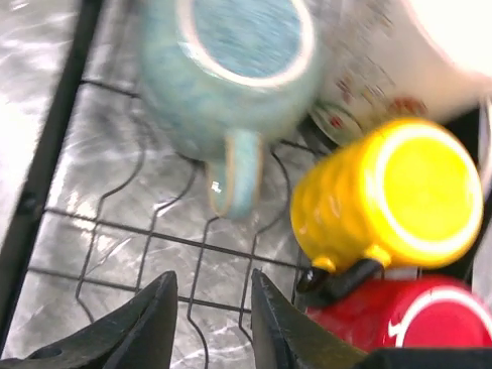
longest extent of the yellow mug at column 394, row 199 = 114 millimetres
farther from camera (the yellow mug at column 394, row 199 vs the dish rack at column 213, row 251) = the dish rack
the yellow mug at column 394, row 199 est. width = 77 millimetres
